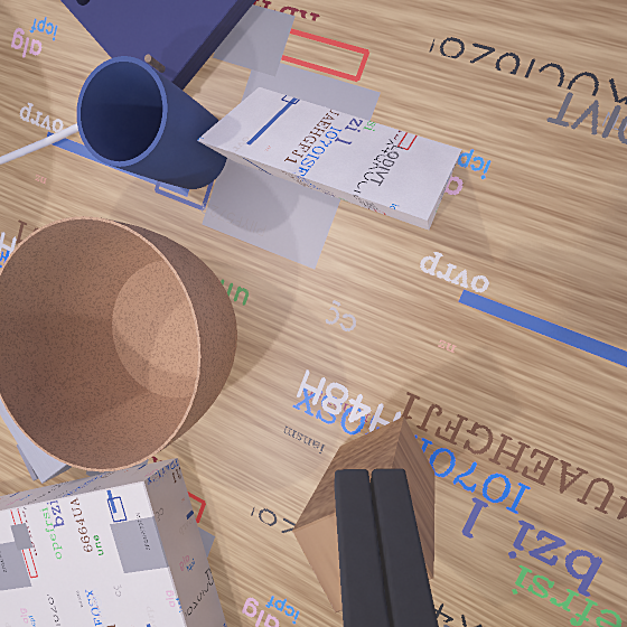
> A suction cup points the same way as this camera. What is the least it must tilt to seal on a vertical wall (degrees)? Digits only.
74
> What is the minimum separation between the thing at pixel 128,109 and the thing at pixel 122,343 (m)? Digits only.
0.027
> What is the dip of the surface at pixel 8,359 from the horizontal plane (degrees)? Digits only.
88
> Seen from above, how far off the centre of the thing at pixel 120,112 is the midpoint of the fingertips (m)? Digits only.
0.195
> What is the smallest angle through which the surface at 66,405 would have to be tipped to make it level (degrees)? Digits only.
82
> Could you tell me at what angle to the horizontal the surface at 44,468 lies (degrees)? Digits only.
0
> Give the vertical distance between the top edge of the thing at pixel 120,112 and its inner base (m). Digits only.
0.065
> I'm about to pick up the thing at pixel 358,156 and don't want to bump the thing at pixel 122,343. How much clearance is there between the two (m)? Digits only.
0.053
